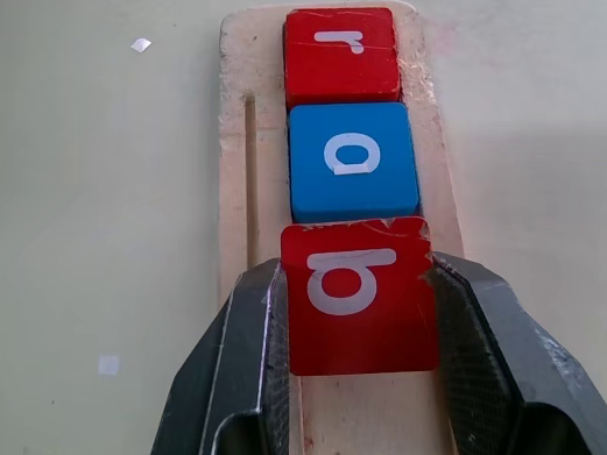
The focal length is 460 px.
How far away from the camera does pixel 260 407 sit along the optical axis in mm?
59

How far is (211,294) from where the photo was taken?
0.116 metres

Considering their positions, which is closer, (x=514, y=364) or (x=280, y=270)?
(x=514, y=364)

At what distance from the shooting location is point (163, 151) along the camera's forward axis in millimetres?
132

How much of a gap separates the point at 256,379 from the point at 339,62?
3.77 inches

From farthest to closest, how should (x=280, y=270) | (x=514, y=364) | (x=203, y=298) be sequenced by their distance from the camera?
(x=203, y=298)
(x=280, y=270)
(x=514, y=364)

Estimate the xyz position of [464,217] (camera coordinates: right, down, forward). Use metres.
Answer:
(0.042, -0.003, 0.119)

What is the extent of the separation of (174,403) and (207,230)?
0.065 m

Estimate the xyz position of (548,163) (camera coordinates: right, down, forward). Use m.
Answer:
(0.066, -0.017, 0.123)

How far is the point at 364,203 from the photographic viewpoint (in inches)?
4.50

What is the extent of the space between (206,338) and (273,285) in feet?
0.058

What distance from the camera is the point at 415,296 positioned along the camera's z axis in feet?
0.312

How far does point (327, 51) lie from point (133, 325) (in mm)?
90

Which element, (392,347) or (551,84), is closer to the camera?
(392,347)

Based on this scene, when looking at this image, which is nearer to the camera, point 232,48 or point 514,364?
point 514,364

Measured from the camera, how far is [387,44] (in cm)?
13.2

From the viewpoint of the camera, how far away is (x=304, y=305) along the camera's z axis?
9.7 cm

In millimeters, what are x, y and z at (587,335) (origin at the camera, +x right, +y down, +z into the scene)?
(67, 26, 106)

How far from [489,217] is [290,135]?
0.184 feet

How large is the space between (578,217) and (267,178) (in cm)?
8.2

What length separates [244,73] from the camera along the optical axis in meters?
0.135

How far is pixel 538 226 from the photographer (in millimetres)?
116

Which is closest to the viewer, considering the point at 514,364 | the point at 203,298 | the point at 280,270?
the point at 514,364
